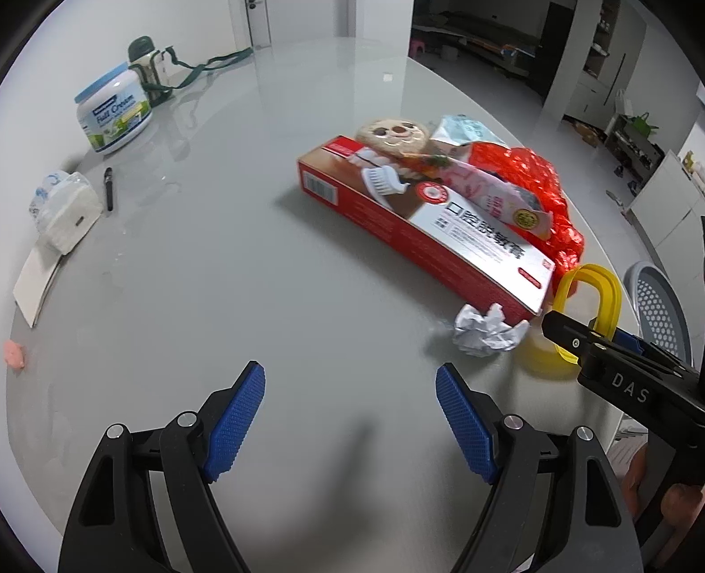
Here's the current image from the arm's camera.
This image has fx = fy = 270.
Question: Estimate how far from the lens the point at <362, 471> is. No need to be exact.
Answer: 13 centimeters

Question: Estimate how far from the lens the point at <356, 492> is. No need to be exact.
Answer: 13 centimeters

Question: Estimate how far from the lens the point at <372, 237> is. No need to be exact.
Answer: 21 centimeters

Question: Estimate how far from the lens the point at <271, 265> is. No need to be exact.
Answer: 20 centimeters

